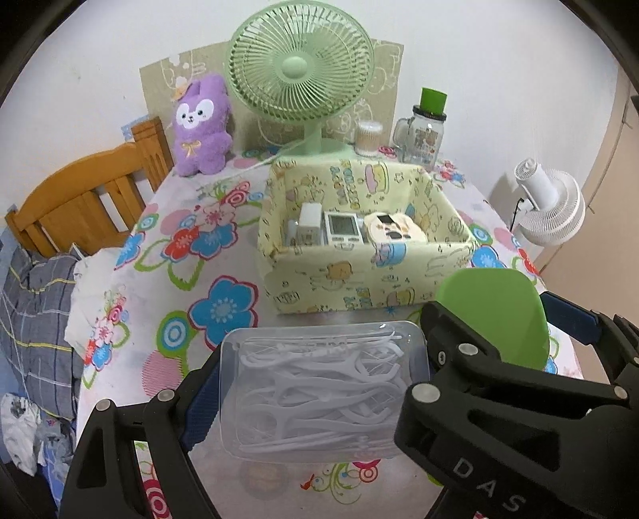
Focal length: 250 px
1. Which one is deeper in the image, point (403, 343) or point (333, 142)?
Point (333, 142).
2. Which of point (255, 440) and point (135, 360) is the camera farther from?
Point (135, 360).
3. Can you tell if point (278, 189) is closer to the camera than point (262, 238)? (Y/N)
N.
4. Guess how far point (232, 81) is from the lens.
0.262 meters.
5. Point (262, 238) from point (135, 360), distance?
0.210 meters.
6. what's the real distance point (232, 81) to point (333, 142)
0.271 meters.
